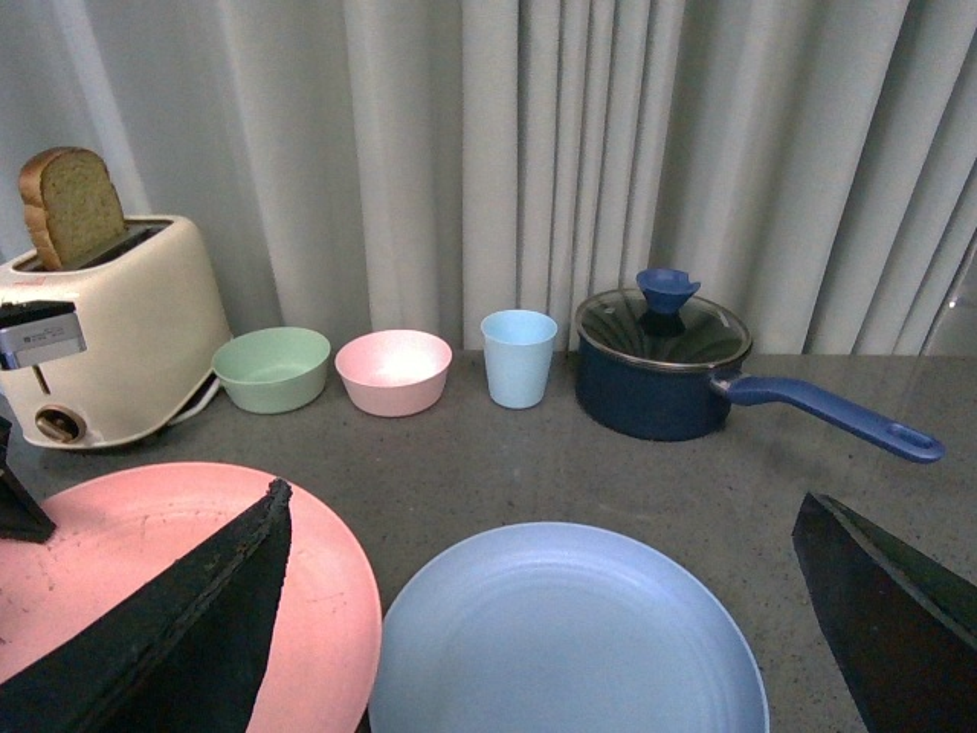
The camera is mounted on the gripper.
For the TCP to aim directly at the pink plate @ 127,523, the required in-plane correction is two hundred fifty-five millimetres left and two hundred twenty-three millimetres down.
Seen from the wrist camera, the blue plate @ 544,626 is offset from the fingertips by twenty-seven millimetres right.
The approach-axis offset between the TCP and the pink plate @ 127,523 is two hundred twenty-seven millimetres.
